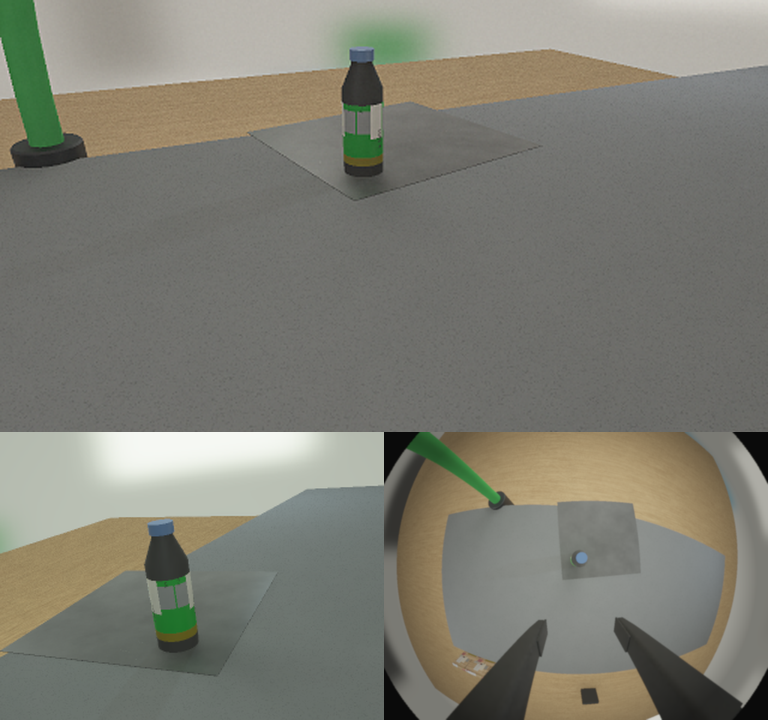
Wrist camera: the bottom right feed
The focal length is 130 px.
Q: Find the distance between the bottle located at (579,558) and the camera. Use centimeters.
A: Approx. 35.0 centimeters
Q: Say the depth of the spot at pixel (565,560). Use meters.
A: Approx. 0.503 meters
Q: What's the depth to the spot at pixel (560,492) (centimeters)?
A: Approx. 122.7 centimeters
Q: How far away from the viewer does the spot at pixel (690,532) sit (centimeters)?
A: Approx. 138.6 centimeters
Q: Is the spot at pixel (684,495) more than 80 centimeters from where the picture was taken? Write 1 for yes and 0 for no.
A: 1
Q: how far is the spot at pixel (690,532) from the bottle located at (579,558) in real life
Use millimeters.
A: Approx. 2085 millimeters
